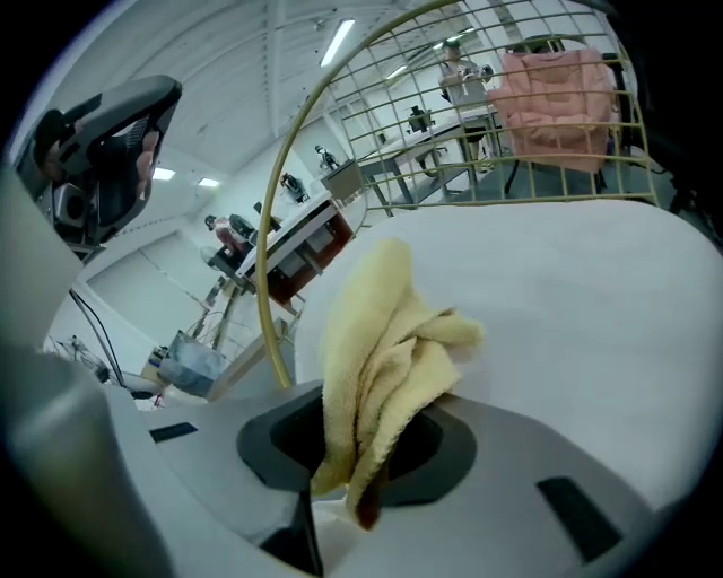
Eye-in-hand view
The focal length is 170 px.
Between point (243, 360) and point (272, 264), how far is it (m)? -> 1.134 m
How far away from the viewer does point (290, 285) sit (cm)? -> 113.1 cm
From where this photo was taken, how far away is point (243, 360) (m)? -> 1.311 m
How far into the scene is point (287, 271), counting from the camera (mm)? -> 1172 mm
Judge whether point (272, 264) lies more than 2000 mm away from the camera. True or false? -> false
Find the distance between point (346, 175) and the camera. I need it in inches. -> 129.6 in
